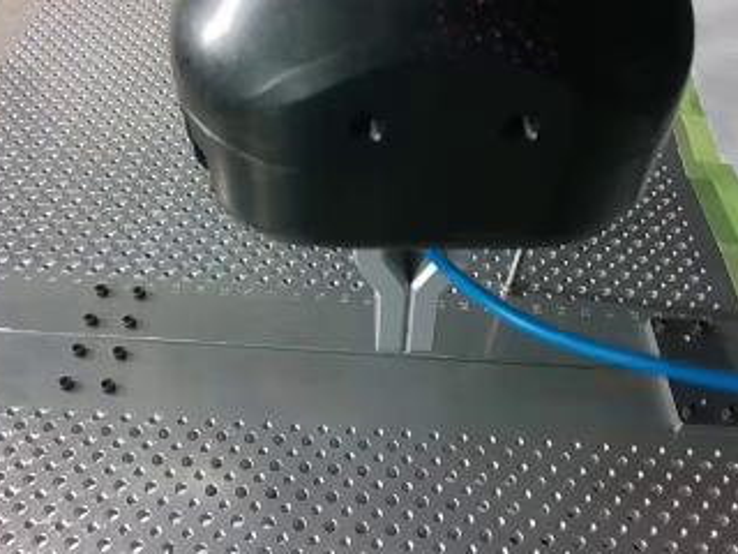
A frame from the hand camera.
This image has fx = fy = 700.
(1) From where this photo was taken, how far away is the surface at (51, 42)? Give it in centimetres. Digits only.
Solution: 81.2
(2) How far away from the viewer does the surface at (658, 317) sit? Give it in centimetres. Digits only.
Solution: 57.8
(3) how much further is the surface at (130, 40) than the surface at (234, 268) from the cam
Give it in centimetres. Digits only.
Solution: 23.1
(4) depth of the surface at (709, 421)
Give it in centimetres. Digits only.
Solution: 51.4
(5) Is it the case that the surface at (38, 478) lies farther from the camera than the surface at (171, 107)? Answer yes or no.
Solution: No
